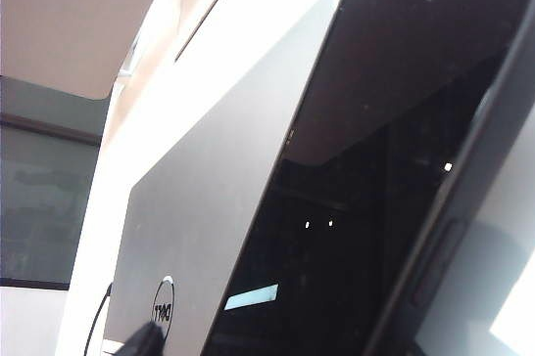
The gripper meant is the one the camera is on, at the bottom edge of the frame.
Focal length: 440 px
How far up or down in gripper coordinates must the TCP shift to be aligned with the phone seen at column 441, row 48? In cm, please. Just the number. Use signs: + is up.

5.5

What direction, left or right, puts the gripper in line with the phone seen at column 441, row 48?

right

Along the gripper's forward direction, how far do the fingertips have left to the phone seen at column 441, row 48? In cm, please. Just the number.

2.9

